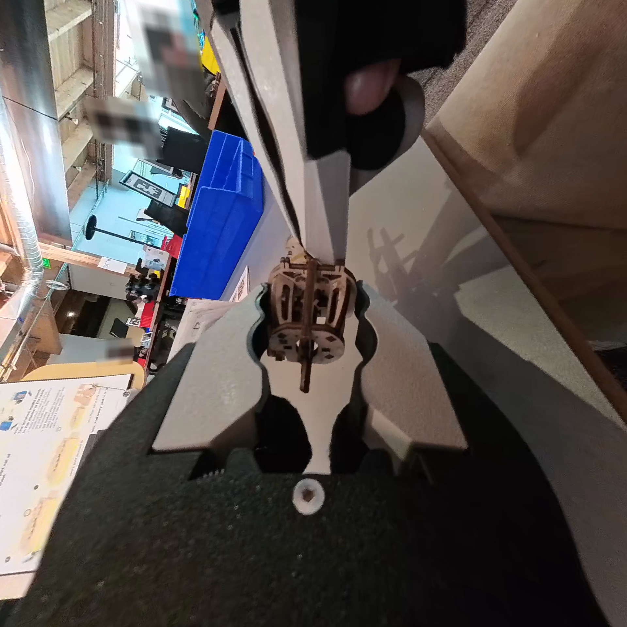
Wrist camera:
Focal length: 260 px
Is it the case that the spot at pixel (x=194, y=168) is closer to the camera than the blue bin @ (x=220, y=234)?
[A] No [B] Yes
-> A
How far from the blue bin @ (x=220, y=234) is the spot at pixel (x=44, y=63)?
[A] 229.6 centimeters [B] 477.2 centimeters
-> B
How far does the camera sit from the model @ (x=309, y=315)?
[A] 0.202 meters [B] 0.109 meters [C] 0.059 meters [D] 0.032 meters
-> B
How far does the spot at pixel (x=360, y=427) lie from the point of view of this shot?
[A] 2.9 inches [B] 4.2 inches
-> A
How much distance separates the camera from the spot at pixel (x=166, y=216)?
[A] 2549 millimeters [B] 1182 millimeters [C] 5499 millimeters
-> A
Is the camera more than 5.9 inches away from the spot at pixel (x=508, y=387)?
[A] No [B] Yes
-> A
